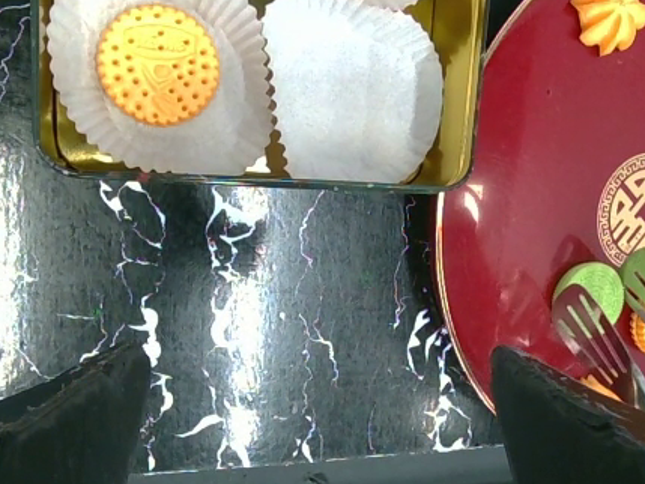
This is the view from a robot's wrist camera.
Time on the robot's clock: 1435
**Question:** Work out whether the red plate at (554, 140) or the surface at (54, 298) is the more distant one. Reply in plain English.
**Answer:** The red plate at (554, 140) sits farther back.

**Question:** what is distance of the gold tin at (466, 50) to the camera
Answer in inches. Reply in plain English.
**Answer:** 10.3 inches from the camera.

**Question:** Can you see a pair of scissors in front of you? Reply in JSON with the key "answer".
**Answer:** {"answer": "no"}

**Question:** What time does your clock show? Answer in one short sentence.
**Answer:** My clock shows 1435.

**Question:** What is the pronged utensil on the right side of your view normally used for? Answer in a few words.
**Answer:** Picking up and eating food

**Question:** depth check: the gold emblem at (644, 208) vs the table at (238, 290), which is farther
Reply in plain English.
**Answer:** I think the gold emblem.

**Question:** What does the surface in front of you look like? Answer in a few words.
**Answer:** Shiny black marble pattern with white veins

